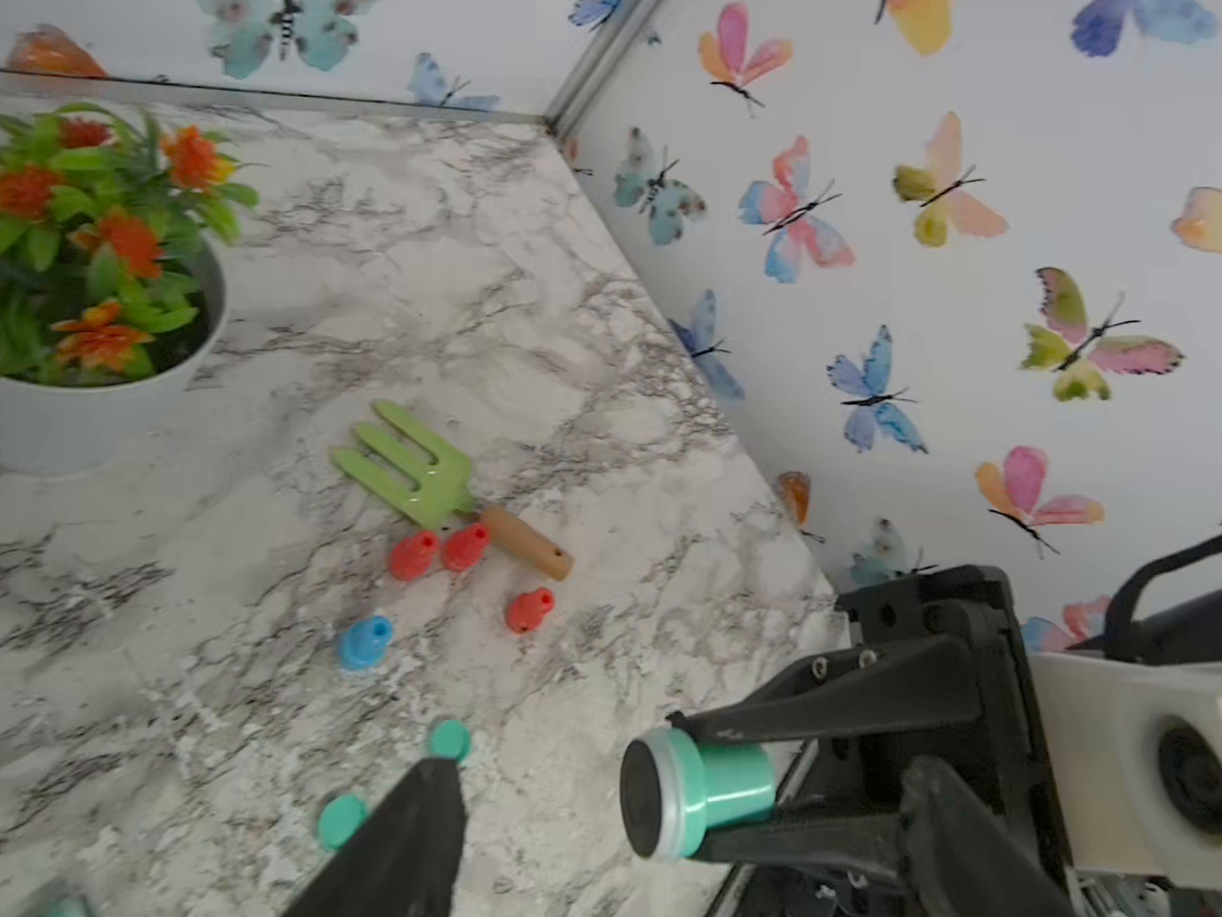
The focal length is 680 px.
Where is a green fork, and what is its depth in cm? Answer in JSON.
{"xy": [432, 496], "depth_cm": 50.5}
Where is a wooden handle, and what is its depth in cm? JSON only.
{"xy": [513, 533], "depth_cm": 51.6}
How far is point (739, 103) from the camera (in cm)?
78.4
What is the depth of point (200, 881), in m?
0.333
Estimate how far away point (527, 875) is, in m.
0.431
